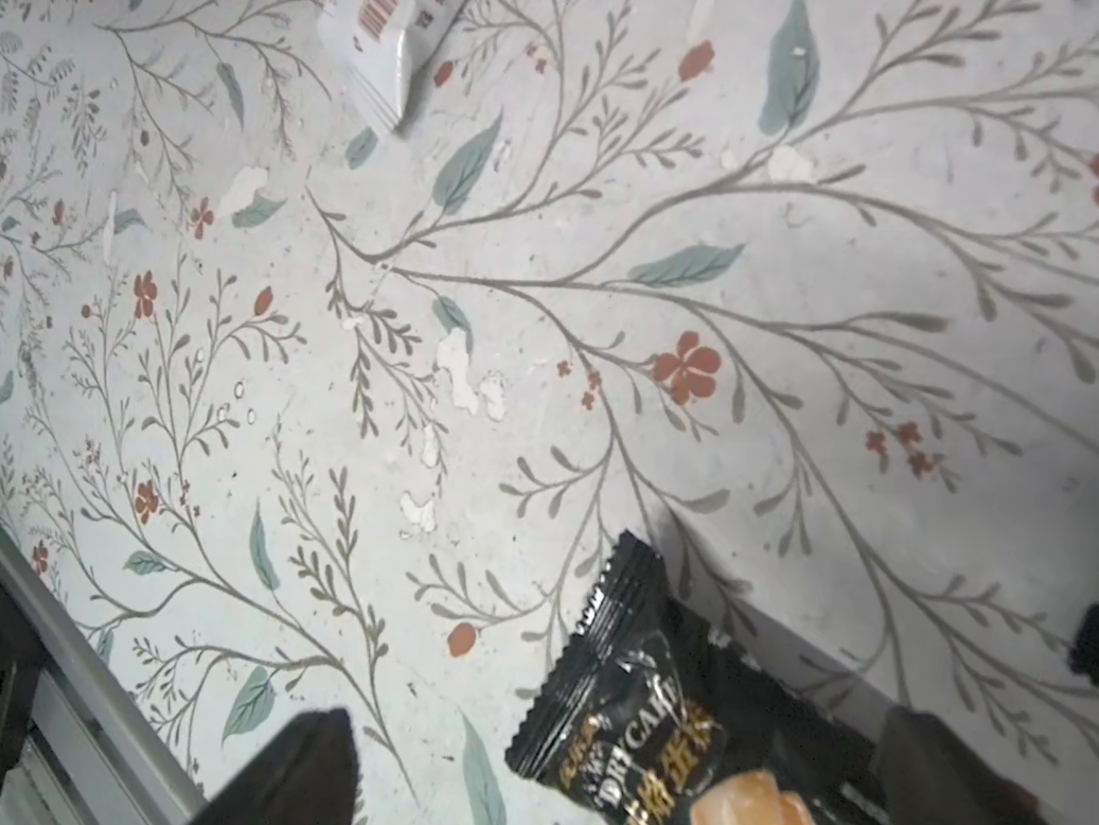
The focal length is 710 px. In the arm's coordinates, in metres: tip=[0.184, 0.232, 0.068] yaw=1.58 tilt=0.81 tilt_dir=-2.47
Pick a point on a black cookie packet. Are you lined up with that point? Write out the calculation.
Black cookie packet: pixel (731, 783)
Going straight down, the gripper lands at: (753, 673)
Gap right in the image ≈ -0.003 m
Gap up in the image ≈ -0.017 m
Image right, in the arm's axes = (cos(yaw), sin(yaw)) = (cos(1.58), sin(1.58)) = (-0.009, 1.000)
Image up, in the arm's axes = (-sin(yaw), cos(yaw)) = (-1.000, -0.009)
Move = gap right * image right + gap up * image up = -0.003 * (-0.009, 1.000) + (-0.017) * (-1.000, -0.009) = (0.017, -0.003) m
New position = tip + move = (0.184, 0.232) + (0.017, -0.003) = (0.201, 0.229) m
Length of the move = sqrt(0.017^2 + (-0.003)^2) = 0.017 m
Lined up (within 0.02 m)? 0.017 < 0.02, so yes
